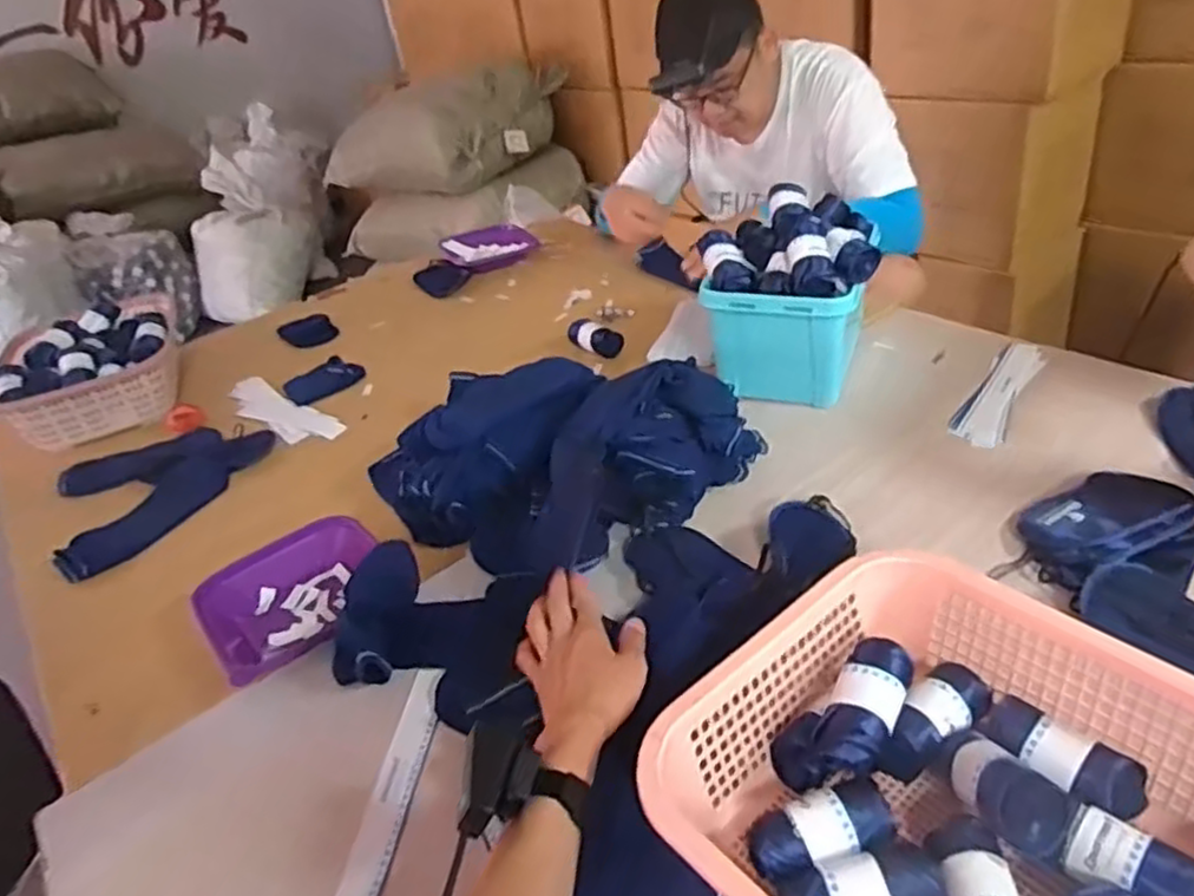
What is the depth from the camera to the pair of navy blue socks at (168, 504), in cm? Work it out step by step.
Edge pixels: (54, 552), (268, 453)
Real size parallel to the image plane ≈ 32.3 cm
Size in the image = √((268 − 54)² + (552 − 453)²) = 236 px
Focal length ≈ 820 px
Depth = focal length × real size ÷ size in the image = 820 × 32.3 ÷ 236 = 112.2 cm
